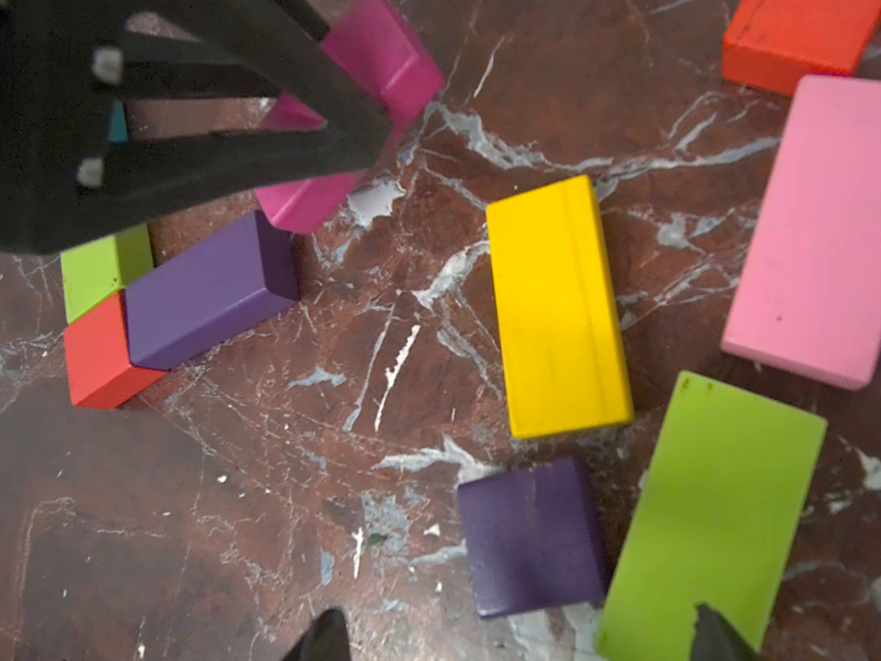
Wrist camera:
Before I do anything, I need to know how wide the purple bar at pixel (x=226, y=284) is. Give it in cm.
3.1 centimeters
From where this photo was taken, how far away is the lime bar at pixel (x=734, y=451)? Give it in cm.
11.2 centimeters
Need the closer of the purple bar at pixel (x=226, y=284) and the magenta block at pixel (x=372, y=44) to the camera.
the magenta block
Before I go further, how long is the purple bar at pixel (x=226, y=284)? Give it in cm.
6.3 centimeters
